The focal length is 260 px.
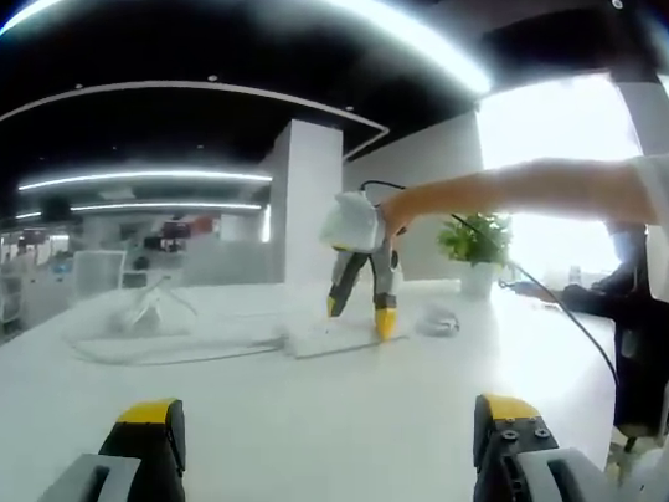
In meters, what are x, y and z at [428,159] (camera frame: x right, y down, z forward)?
(0.923, -0.902, 2.362)

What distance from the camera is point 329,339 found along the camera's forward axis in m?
0.309

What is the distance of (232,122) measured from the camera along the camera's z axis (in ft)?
9.629

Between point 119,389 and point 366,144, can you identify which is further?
point 366,144

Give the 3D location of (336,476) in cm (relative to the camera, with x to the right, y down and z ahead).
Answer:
(0.3, 12.3, 10.6)

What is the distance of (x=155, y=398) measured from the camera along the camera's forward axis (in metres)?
0.153

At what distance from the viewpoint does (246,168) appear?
13.143 feet

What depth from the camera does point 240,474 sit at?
0.099m

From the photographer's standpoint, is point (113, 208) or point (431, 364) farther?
point (113, 208)

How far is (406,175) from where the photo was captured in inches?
103.76

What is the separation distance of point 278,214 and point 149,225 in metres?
2.221

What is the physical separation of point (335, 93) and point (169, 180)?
115.08 inches

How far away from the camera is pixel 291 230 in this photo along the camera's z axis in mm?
2956

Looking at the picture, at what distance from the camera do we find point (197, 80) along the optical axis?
77.75 inches

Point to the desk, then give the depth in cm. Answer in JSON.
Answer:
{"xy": [312, 452], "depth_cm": 12.6}

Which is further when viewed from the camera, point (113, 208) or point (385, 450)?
point (113, 208)

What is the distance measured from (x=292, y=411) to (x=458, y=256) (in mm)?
1019

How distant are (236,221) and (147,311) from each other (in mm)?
3887
